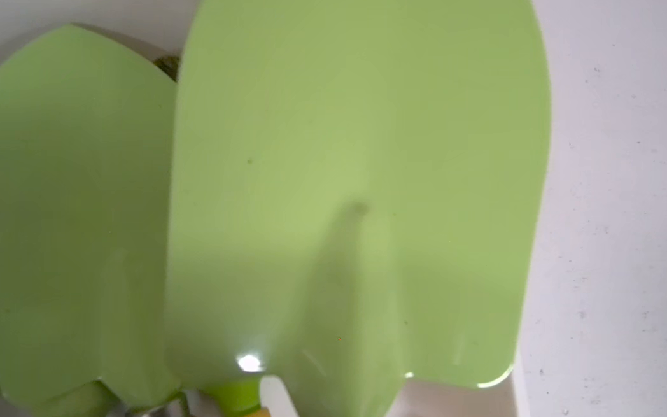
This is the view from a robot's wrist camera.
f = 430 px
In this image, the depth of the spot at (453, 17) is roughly 7.4 cm.
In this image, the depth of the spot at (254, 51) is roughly 7.0 cm.
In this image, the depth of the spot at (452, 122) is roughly 7.5 cm.
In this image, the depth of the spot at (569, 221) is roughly 23.3 cm.
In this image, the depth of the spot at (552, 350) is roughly 21.5 cm.
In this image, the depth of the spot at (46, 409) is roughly 11.9 cm.
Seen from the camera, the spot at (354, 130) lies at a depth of 7.2 cm.
